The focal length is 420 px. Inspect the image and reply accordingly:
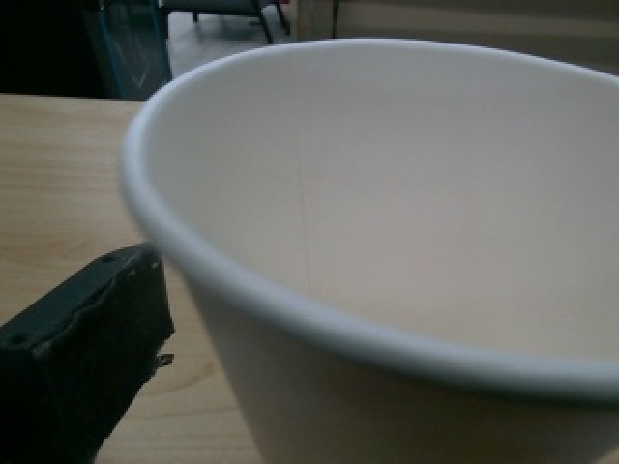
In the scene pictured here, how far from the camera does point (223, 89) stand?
0.08m

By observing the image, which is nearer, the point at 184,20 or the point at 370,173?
the point at 370,173

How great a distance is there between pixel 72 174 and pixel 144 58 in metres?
1.75

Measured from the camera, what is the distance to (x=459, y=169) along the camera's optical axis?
97 mm

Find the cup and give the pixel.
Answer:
(471, 261)

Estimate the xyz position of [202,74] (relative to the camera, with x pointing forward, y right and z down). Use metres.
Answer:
(0.074, -0.018, -0.027)

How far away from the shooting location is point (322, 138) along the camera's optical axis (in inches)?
3.74

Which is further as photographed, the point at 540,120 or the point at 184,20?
the point at 184,20

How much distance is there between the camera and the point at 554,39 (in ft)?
4.15

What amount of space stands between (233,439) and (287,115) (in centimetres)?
10.2

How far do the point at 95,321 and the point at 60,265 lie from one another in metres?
0.15

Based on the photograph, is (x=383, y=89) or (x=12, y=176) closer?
(x=383, y=89)

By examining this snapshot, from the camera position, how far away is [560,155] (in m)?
0.08

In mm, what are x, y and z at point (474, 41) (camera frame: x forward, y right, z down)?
(1297, 527, -607)

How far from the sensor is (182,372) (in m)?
0.15

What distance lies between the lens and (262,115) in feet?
0.26

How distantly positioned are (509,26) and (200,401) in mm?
1471

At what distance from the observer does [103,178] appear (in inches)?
10.27
